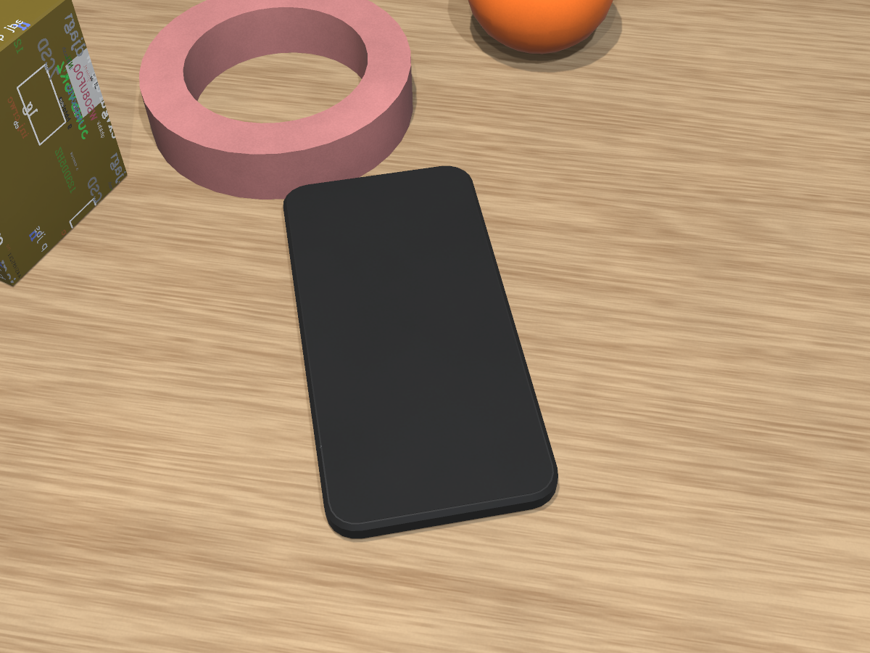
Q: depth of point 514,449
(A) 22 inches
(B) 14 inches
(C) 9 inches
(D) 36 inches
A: (B)
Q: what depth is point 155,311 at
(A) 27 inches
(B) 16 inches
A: (B)
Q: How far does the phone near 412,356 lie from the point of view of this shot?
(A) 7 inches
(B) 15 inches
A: (B)
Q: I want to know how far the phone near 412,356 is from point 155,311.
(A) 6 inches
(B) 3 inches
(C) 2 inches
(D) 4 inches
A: (D)
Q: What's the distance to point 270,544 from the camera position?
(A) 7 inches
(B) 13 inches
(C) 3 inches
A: (B)
